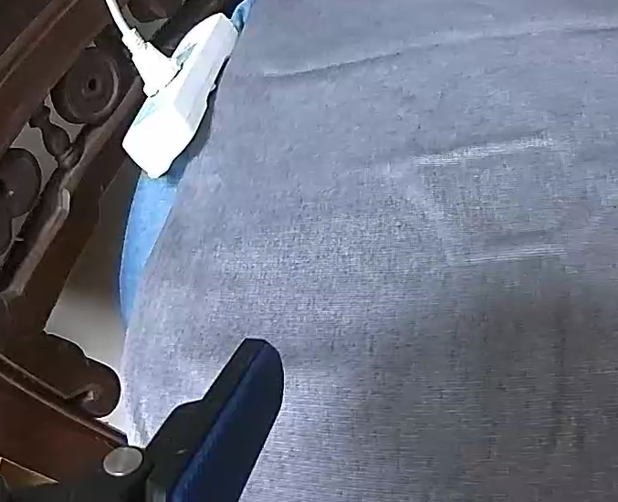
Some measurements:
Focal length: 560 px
The z-distance from the camera to the point at 127,163 is 443 mm.
The z-distance from the camera to the point at 344,19 is 419 mm.
The z-distance from the camera to the point at 94,444 is 432 mm.
The z-distance from the camera to the point at 131,402 is 290 mm.
The z-distance from the camera to the point at 557,297 is 227 mm.
The z-distance from the camera to the point at 229,200 is 346 mm.
From the viewpoint of this photo, the point at 516,8 is 352 mm away.
